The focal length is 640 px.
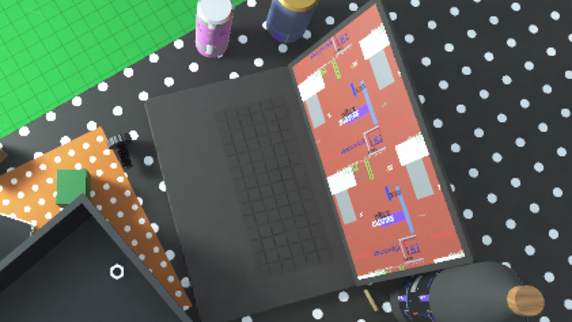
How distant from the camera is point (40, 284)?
901 millimetres

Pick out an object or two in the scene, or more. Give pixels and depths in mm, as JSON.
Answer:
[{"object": "can", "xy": [213, 23], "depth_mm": 895}, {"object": "bolt", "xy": [121, 148], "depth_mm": 942}]

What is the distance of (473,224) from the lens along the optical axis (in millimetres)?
1029

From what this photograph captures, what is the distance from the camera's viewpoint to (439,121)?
1.058 meters

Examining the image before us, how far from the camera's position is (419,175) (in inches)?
33.12

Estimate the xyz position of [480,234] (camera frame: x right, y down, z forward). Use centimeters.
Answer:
(29.2, 11.1, 102.8)

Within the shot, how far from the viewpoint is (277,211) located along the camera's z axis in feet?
3.188

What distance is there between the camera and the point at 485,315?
0.731 meters

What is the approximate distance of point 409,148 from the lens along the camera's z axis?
33.36 inches

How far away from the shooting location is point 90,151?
95.8 centimetres

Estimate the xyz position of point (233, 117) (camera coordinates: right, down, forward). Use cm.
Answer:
(-8.4, -6.8, 99.2)
